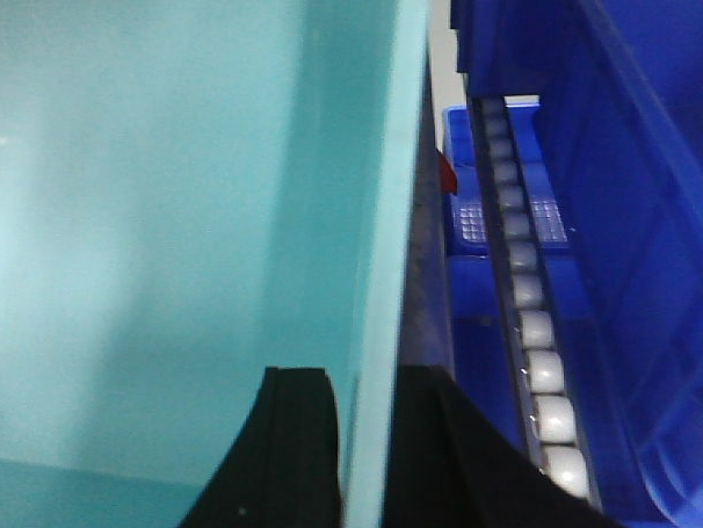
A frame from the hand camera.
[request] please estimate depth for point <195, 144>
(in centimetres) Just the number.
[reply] 19.9
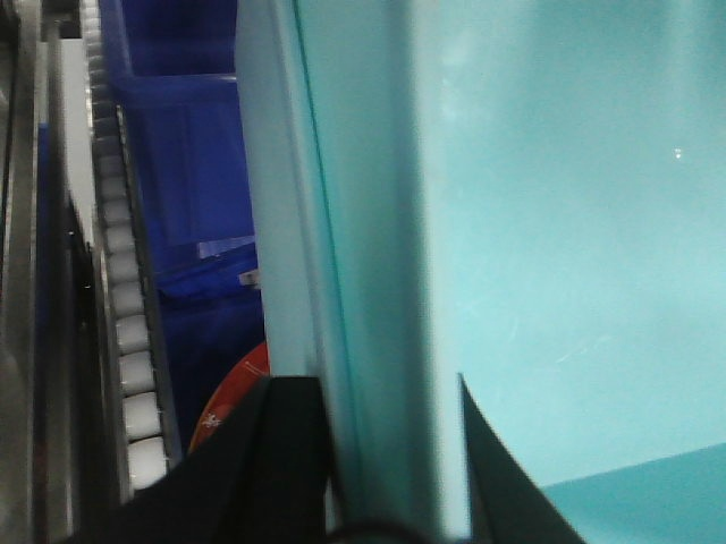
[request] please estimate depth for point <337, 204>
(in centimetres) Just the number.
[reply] 9.9
